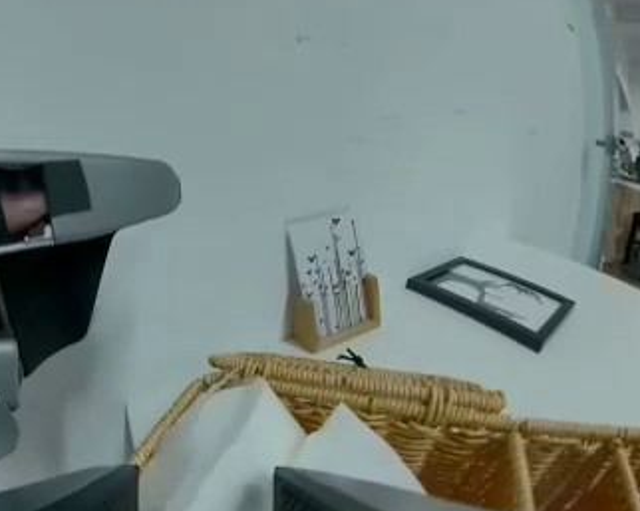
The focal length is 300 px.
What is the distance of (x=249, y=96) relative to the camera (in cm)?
26.0

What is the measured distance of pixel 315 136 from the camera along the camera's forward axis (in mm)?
311

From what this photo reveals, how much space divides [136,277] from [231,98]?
0.582ft

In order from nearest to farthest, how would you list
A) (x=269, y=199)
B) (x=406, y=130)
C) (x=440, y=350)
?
(x=269, y=199) → (x=440, y=350) → (x=406, y=130)

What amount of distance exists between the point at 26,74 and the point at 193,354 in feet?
0.95

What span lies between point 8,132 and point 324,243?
308 millimetres

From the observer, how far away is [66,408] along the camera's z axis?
19.0cm

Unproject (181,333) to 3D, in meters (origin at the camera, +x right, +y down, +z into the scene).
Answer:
(-0.130, 0.073, 0.259)

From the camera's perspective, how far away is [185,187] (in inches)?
9.37

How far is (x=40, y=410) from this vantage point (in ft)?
0.56

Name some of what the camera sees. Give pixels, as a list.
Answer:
- tissues [227,454]

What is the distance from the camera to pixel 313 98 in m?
0.30

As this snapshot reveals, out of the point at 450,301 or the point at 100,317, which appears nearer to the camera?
the point at 100,317

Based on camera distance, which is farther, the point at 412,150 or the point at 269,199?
the point at 412,150

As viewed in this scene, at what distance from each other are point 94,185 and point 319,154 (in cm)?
25.4

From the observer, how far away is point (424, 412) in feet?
0.48

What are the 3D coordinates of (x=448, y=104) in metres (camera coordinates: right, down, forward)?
(0.190, -0.214, 0.441)

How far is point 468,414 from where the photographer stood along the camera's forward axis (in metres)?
0.15
